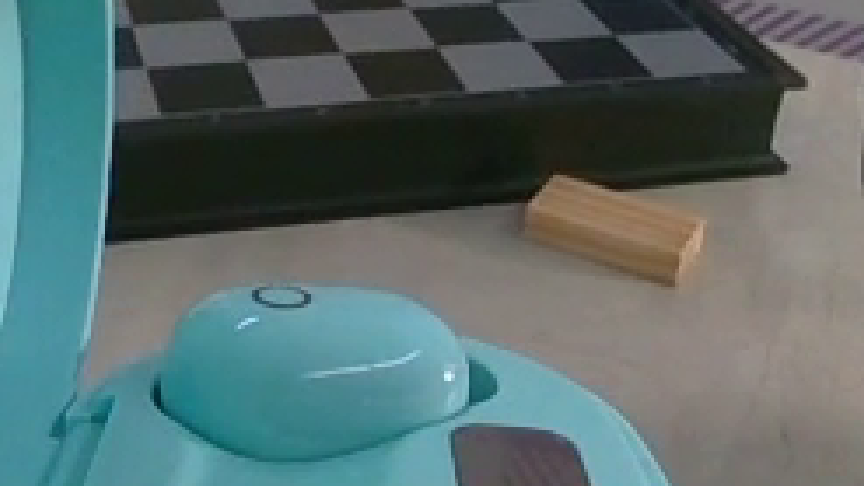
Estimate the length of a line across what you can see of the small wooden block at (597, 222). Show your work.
Real span ≈ 6.4 cm
Edge pixels: (532, 200), (698, 256)
Apparent span = √((698 - 532)² + (256 - 200)²) = 175 px
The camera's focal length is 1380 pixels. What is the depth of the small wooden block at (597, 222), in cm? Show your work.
Depth = focal length × real span / apparent span = 1380 × 6.4 / 175 = 50.5 cm
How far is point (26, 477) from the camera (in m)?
0.086
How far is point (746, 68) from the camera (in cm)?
56.2
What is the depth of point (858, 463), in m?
0.416
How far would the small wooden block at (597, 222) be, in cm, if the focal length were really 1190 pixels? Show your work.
Depth = focal length × real span / apparent span = 1190 × 6.4 / 175 = 43.5 cm
